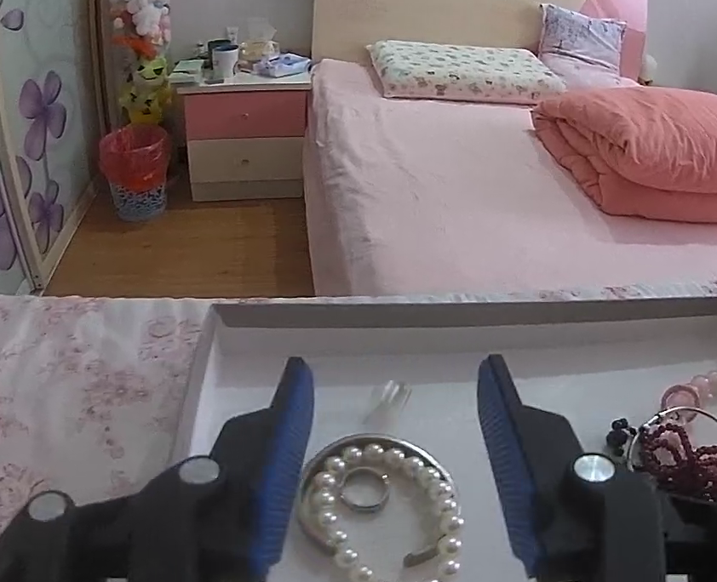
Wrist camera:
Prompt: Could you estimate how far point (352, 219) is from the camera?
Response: Roughly 1043 millimeters.

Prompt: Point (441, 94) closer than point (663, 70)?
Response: Yes.

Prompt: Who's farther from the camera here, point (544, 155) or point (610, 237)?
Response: Looks like point (544, 155).

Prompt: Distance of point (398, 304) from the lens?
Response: 272 millimeters or so.

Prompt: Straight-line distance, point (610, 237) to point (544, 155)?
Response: Approximately 410 millimeters.

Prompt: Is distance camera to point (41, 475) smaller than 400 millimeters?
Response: Yes.

